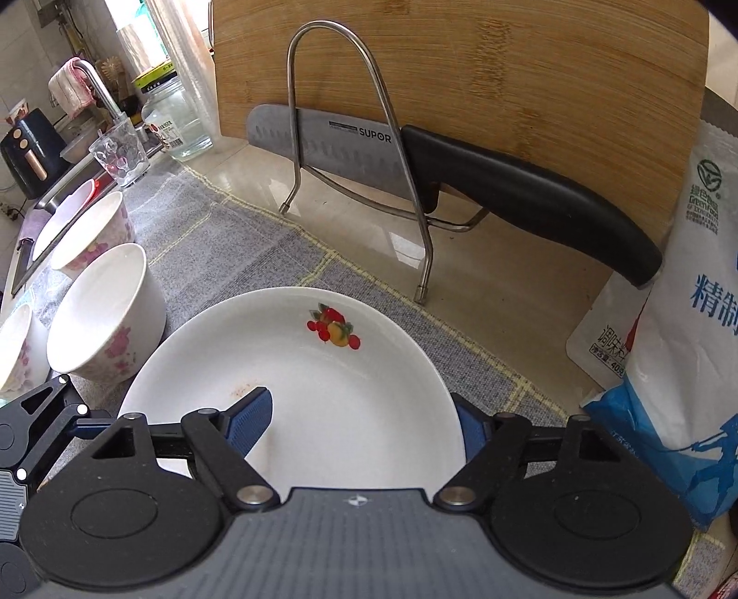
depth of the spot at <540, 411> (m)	0.145
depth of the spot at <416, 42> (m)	0.127
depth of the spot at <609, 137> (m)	0.096
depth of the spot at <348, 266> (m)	0.221
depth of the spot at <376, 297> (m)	0.203
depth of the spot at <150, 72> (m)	0.310
